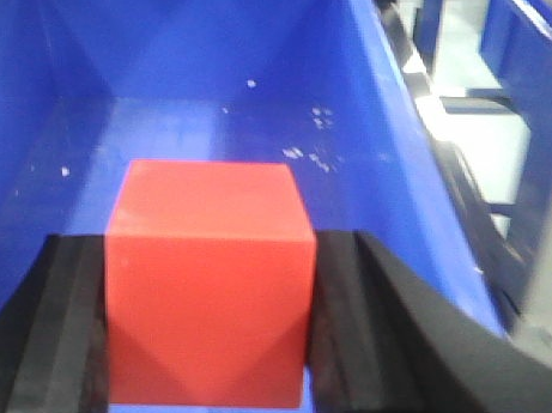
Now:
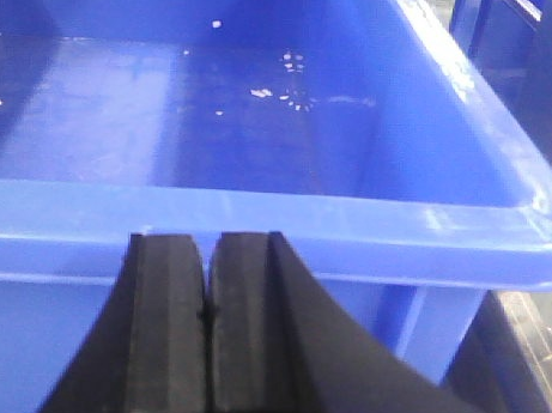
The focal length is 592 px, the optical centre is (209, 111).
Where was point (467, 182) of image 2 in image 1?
hidden
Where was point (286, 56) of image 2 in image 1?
[315, 111]
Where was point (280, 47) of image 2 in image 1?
[309, 100]
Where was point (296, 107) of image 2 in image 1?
[324, 167]
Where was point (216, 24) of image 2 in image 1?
[251, 83]
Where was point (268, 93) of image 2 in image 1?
[299, 153]
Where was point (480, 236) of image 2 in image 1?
hidden
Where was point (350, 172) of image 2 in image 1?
hidden
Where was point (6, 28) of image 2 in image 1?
[66, 92]
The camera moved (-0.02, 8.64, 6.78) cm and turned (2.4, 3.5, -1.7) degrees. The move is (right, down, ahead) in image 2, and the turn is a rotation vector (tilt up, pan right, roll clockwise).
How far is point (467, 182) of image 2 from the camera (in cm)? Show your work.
Match in image 1: hidden, so can't triangulate
Estimated depth ≈ 20.1 cm
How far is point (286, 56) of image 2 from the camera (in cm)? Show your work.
Match in image 1: (315, 111)
Lens distortion: small
Corrected for the turn = (315, 111) rotated by (-2.4, -3.5, 1.7) degrees = (278, 138)
Disparity in y = 138 − 56 = 82 px
Pixels from centre = 138 − 111 = 27 px
Depth = (focal length × move down − pixels from centre × move ahead) ÷ disparity = (592 × 8.64 − 27 × 6.78) ÷ 82 = (5114.88 − 183.06) ÷ 82 = 4931.82 ÷ 82 = 60.1 cm
